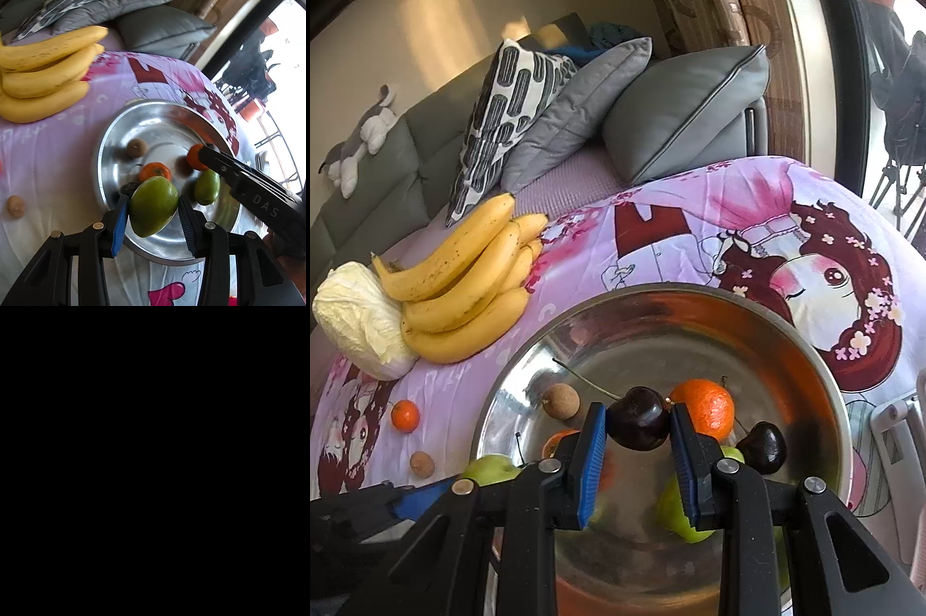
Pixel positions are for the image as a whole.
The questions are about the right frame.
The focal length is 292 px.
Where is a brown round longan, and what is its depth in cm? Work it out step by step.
Pixel: (560, 402)
Edge pixels: (547, 388), (574, 416)
Span in pixels = sqrt((574 - 547)^2 + (416 - 388)^2) = 39 px
True span ≈ 2.7 cm
Distance = focal length * true span / span in pixels = 292 * 2.7 / 39 = 20.2 cm
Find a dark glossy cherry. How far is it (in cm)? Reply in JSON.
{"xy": [637, 418], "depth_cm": 11.4}
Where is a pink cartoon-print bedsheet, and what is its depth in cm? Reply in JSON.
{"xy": [724, 198], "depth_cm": 30.1}
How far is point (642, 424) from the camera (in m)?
0.11
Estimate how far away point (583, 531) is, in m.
0.15
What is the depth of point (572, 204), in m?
0.43
